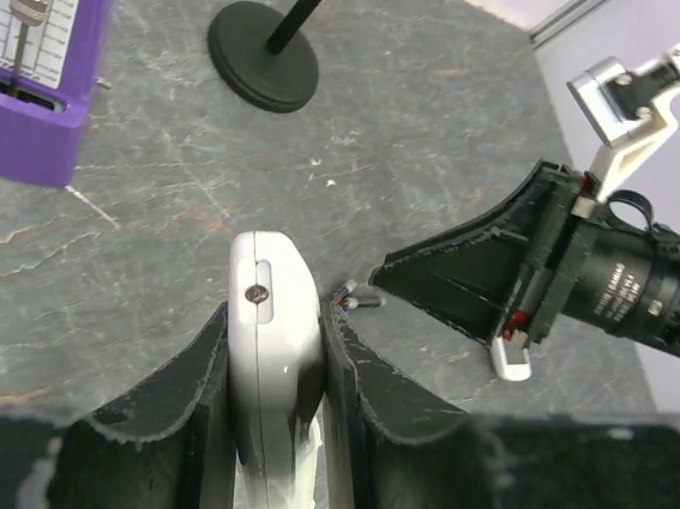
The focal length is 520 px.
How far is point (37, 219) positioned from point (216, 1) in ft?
0.93

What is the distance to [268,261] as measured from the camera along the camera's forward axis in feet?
0.39

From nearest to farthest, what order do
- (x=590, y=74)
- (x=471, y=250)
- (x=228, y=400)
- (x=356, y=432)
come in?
1. (x=356, y=432)
2. (x=228, y=400)
3. (x=590, y=74)
4. (x=471, y=250)

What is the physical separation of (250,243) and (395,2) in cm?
64.5

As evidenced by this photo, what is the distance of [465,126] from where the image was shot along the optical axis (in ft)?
2.22

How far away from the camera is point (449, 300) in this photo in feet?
1.01

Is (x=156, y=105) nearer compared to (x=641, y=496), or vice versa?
(x=641, y=496)

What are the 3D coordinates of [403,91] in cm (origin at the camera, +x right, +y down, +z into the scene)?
(7.3, -19.3, 61.7)

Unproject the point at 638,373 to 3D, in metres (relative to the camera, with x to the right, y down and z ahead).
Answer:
(0.401, 0.161, 0.738)

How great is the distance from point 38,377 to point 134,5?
0.31 m

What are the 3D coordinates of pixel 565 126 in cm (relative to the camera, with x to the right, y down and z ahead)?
(35.8, -20.6, 86.1)

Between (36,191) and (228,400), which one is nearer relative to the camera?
(228,400)

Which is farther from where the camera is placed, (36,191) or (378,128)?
(378,128)

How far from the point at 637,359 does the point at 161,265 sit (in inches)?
26.52

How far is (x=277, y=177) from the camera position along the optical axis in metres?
0.45

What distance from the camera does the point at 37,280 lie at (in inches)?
11.96

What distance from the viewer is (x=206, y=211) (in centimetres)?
39.7

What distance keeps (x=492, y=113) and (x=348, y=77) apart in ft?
0.86

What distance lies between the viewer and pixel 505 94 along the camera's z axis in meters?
0.77

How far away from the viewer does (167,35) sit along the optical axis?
428 millimetres

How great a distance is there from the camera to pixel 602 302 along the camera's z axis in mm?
280

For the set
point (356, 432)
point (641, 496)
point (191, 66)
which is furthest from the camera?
point (191, 66)

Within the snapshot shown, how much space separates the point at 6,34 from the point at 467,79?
0.60 m
